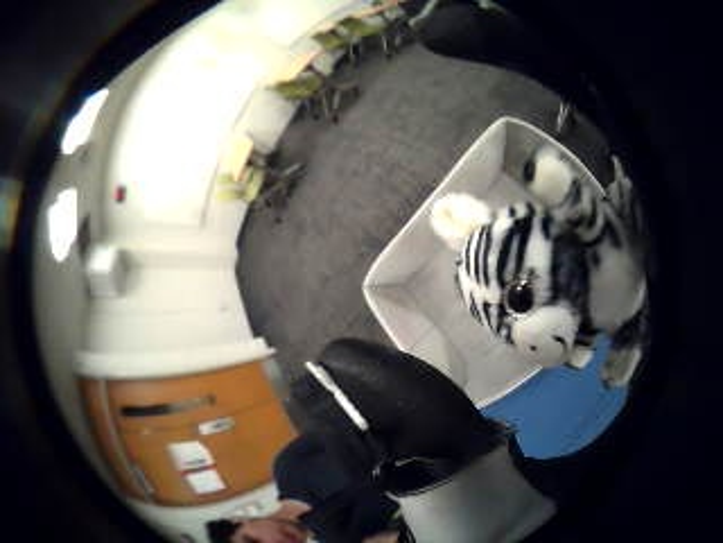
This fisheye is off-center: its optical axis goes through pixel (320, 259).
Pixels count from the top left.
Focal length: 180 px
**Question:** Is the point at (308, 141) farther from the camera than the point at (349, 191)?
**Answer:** Yes

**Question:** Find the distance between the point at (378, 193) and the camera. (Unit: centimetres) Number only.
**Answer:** 114

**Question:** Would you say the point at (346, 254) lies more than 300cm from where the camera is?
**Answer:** No

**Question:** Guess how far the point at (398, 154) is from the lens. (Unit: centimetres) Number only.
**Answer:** 103

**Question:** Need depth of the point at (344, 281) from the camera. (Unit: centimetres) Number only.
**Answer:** 130

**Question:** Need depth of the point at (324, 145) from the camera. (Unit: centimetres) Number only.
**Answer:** 152

